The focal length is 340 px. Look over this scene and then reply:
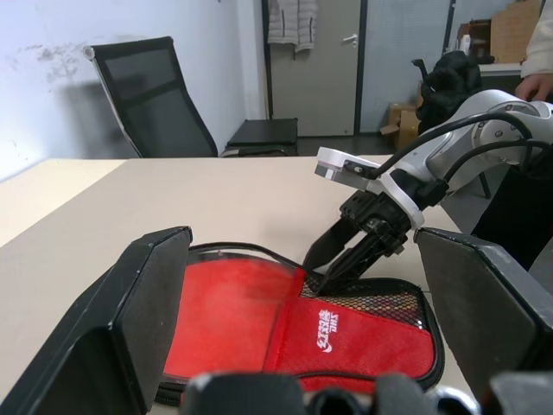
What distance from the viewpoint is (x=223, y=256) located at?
396 mm

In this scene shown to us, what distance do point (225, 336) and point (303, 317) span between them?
7.1 centimetres

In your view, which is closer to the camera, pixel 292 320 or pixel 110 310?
pixel 110 310

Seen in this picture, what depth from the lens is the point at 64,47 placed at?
93.8 centimetres

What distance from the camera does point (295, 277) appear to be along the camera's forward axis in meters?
0.353

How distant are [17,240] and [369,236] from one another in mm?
505

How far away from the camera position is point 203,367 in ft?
0.892

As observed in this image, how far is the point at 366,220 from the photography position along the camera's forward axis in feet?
0.998

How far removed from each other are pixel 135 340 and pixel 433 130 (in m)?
0.281

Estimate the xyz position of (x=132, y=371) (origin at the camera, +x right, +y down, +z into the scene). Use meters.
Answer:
(-0.028, 0.031, 0.064)

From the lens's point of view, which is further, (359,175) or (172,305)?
(359,175)

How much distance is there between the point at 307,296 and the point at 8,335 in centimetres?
29.8

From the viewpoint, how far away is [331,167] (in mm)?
306

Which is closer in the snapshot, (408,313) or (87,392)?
(87,392)

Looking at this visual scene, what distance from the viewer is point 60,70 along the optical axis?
92.4 centimetres

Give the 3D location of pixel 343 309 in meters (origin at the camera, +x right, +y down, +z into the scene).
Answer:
(0.057, 0.090, 0.301)

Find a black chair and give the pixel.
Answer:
[152, 86]

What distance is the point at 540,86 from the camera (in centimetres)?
67.2
